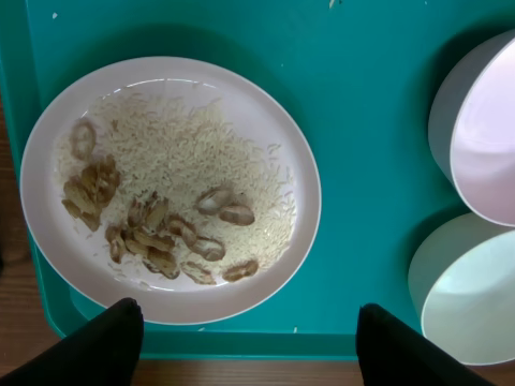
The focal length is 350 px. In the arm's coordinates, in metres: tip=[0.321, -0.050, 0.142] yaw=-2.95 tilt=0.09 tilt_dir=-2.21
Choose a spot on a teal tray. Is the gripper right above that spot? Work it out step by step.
Teal tray: at (351, 62)
Spot straight below the gripper: (236, 163)
Error right in the picture ≈ 0.071 m
Error up in the picture ≈ 0.061 m
Picture right, in the arm's axes = (cos(yaw), sin(yaw)) = (cos(-2.95), sin(-2.95)) = (-0.982, -0.190)
Picture up, in the arm's axes = (-sin(yaw), cos(yaw)) = (0.190, -0.982)
Move = error right × picture right + error up × picture up = 0.071 × (-0.982, -0.190) + 0.061 × (0.190, -0.982) = (-0.058, -0.073) m
Target = tip + move = (0.321, -0.050) + (-0.058, -0.073) = (0.263, -0.123) m
Length of the move = √((-0.058)² + (-0.073)²) = 0.093 m
Lined up (within 0.02 m)? 0.093 ≥ 0.02, so no
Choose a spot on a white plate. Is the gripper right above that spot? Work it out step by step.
White plate: at (187, 303)
Spot straight below the gripper: (236, 163)
Error right in the picture ≈ -0.038 m
Error up in the picture ≈ -0.110 m
Picture right, in the arm's axes = (cos(yaw), sin(yaw)) = (cos(-2.95), sin(-2.95)) = (-0.982, -0.190)
Picture up, in the arm's axes = (-sin(yaw), cos(yaw)) = (0.190, -0.982)
Move = error right × picture right + error up × picture up = -0.038 × (-0.982, -0.190) + (-0.110) × (0.190, -0.982) = (0.016, 0.115) m
Target = tip + move = (0.321, -0.050) + (0.016, 0.115) = (0.337, 0.065) m
Length of the move = √(0.016² + 0.115²) = 0.116 m
Lined up (within 0.02 m)? 0.116 ≥ 0.02, so no
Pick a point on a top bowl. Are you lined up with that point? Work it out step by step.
Top bowl: at (511, 118)
Spot straight below the gripper: (236, 163)
Error right in the picture ≈ 0.179 m
Error up in the picture ≈ 0.027 m
Picture right, in the arm's axes = (cos(yaw), sin(yaw)) = (cos(-2.95), sin(-2.95)) = (-0.982, -0.190)
Picture up, in the arm's axes = (-sin(yaw), cos(yaw)) = (0.190, -0.982)
Move = error right × picture right + error up × picture up = 0.179 × (-0.982, -0.190) + 0.027 × (0.190, -0.982) = (-0.171, -0.061) m
Target = tip + move = (0.321, -0.050) + (-0.171, -0.061) = (0.150, -0.111) m
Length of the move = √((-0.171)² + (-0.061)²) = 0.182 m
Lined up (within 0.02 m)? 0.182 ≥ 0.02, so no
